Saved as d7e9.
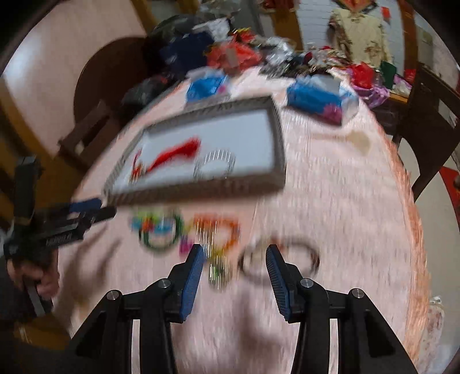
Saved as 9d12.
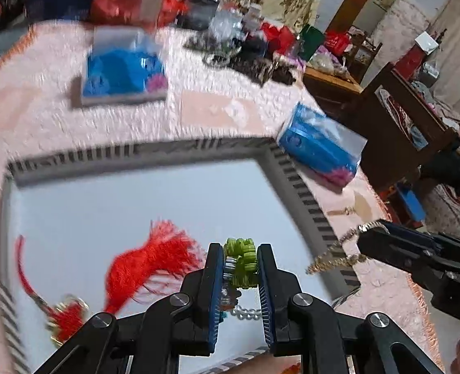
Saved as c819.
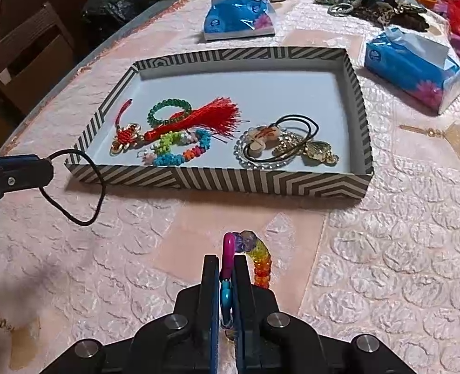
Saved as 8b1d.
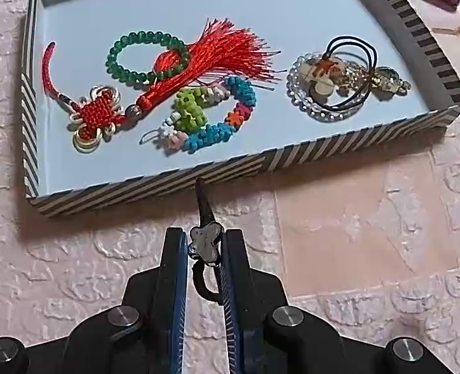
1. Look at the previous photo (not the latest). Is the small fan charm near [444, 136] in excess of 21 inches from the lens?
No.
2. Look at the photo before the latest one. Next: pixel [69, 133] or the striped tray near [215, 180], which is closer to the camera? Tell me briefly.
Closer: the striped tray near [215, 180]
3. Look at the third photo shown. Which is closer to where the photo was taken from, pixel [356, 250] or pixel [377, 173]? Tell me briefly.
Going with pixel [356, 250].
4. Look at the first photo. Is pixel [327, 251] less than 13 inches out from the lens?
Yes.
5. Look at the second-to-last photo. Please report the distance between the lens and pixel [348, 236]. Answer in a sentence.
Pixel [348, 236] sits about 9 inches away.
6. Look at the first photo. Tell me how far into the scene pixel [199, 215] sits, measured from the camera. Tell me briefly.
Approximately 9 inches.
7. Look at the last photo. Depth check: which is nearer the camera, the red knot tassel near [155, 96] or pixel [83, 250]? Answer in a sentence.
Pixel [83, 250] is closer.
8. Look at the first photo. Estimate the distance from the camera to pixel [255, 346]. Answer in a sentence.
That's 5 inches.
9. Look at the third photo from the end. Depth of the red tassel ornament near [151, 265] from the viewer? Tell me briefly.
8 inches or so.
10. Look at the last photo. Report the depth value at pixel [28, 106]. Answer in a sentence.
It's 9 inches away.
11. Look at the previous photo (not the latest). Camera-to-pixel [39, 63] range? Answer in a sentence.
I'd say 30 inches.
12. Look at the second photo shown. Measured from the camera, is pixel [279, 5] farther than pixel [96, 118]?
Yes.
